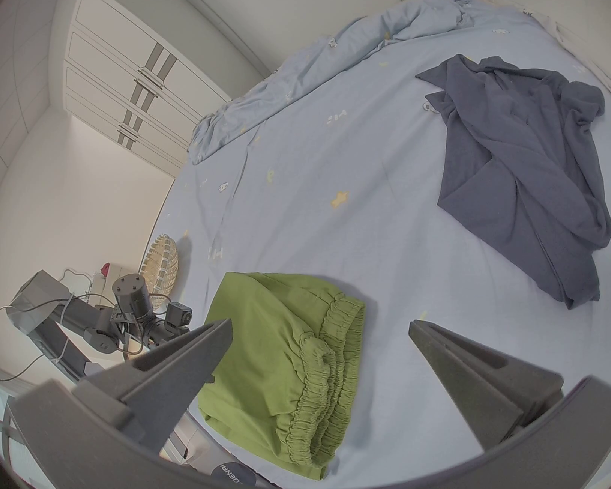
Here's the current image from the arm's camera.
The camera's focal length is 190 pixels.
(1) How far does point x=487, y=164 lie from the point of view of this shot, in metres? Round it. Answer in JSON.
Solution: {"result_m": 0.17}
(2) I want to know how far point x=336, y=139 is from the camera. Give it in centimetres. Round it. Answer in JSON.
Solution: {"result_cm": 35}
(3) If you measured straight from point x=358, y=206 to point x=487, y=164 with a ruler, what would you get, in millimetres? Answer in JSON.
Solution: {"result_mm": 188}
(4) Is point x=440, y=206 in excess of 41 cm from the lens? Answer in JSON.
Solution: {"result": false}
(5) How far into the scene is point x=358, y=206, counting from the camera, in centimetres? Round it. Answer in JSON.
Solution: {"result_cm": 28}
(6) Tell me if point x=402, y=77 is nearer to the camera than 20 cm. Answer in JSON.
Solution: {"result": false}
